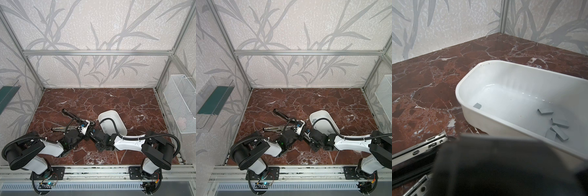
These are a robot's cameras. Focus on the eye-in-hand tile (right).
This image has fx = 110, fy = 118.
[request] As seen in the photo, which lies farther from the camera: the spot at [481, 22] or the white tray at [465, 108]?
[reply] the spot at [481, 22]
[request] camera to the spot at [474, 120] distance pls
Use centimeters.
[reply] 19 cm
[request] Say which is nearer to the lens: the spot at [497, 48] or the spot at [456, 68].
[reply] the spot at [456, 68]
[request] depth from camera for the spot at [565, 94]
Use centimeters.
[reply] 26 cm
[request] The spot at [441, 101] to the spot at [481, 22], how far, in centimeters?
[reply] 56 cm
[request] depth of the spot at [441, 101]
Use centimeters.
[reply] 25 cm
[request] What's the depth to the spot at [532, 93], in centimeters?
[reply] 29 cm
